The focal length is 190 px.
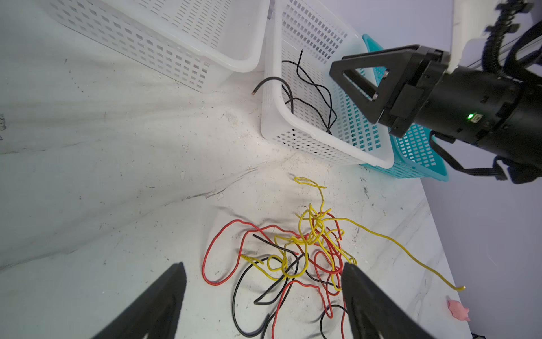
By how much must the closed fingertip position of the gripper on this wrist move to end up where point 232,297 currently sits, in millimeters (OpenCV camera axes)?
(-40, 97, 138)

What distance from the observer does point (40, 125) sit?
191mm

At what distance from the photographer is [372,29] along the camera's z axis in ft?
1.72

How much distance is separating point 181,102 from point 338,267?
1.152 ft

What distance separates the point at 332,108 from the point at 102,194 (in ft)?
1.52

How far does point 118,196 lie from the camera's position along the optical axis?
205 mm

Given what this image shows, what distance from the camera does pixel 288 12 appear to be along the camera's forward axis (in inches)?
16.03

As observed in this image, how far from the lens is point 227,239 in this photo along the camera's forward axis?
0.25 m

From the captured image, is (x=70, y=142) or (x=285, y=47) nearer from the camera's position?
(x=70, y=142)

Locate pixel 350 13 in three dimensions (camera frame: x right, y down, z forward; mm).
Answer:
(218, -368, 490)

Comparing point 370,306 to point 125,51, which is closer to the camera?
point 370,306

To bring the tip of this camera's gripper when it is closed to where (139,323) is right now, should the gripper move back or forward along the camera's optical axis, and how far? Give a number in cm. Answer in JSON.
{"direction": "back", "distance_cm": 3.2}

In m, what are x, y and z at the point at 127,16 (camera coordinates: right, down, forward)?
(-0.124, -0.126, 0.171)

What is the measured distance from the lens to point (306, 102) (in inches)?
17.07

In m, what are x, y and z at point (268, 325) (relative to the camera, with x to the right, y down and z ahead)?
(0.004, 0.189, 0.243)

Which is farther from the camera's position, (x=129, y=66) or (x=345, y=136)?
(x=345, y=136)

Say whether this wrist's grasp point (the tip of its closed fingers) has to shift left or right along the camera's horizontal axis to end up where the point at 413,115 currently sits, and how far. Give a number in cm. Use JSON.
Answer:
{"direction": "right", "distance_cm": 13.3}

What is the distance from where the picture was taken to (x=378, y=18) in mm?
500

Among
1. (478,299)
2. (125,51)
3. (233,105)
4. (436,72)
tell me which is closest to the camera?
(436,72)

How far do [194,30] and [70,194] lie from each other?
291 millimetres

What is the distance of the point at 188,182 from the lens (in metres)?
0.25

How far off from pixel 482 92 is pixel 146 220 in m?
0.34

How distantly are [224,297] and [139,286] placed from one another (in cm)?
9.2

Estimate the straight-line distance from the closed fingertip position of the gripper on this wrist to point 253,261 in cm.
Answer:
17.8

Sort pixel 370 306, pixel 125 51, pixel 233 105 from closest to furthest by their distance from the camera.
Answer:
pixel 370 306 < pixel 125 51 < pixel 233 105

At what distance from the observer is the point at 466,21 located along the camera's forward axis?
14.4 centimetres

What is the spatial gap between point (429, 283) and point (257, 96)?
0.59 metres
